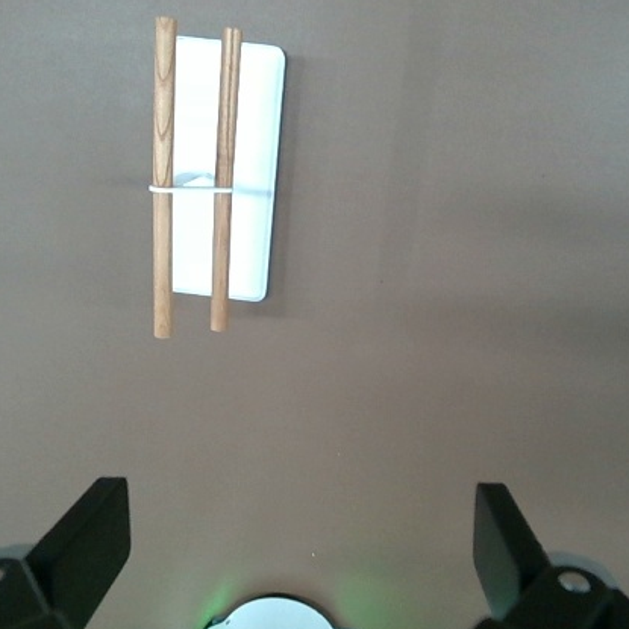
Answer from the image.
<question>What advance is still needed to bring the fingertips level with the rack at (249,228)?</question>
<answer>about 412 millimeters</answer>
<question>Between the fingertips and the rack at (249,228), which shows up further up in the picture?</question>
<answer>the rack at (249,228)</answer>
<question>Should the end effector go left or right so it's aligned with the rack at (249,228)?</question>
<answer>left</answer>
